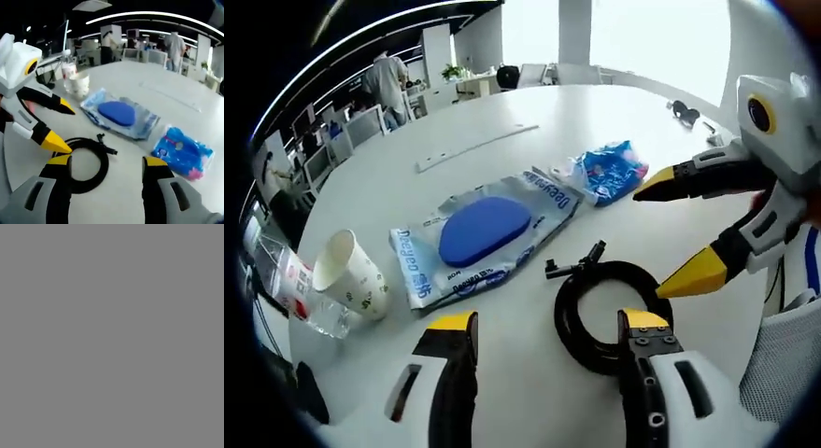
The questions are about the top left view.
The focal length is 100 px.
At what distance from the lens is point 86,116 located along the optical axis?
263 mm

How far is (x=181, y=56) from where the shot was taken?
170.6 centimetres

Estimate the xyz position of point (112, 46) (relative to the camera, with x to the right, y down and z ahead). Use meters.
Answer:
(0.046, -2.317, 2.918)

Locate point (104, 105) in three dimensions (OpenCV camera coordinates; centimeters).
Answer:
(-2.2, -2.0, 28.5)

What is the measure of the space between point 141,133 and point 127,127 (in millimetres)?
39

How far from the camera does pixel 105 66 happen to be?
2.433 feet

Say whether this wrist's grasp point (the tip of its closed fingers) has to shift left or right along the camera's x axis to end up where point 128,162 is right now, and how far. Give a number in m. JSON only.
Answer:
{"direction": "right", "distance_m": 0.030}

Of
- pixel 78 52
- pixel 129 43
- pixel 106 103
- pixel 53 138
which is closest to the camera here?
pixel 53 138

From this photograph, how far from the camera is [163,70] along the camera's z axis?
2.351 feet

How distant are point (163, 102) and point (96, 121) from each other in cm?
24.8

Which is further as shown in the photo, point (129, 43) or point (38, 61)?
point (129, 43)

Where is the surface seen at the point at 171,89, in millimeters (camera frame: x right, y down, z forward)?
(291, -108, 412)

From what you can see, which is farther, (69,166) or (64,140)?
(64,140)

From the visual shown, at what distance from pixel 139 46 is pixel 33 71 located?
376.0cm

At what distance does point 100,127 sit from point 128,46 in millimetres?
2759

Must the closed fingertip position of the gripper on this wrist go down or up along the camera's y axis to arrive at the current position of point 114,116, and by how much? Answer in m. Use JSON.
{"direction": "up", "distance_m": 0.046}

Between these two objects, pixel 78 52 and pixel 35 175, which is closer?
pixel 35 175

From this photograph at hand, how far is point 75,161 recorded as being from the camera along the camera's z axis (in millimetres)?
163

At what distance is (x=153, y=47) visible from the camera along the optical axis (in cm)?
174.3

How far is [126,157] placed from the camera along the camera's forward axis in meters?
0.173

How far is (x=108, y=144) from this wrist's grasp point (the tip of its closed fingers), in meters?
0.069

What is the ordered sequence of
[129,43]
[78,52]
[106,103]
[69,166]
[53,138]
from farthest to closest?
[78,52] > [129,43] > [106,103] > [53,138] > [69,166]

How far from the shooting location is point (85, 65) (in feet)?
12.746

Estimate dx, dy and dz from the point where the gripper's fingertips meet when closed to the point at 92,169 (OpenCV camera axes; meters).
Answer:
(-0.037, 0.045, 0.025)

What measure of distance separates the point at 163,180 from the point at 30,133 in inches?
5.73

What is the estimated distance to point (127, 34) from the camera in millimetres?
2635

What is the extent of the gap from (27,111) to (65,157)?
0.082 meters
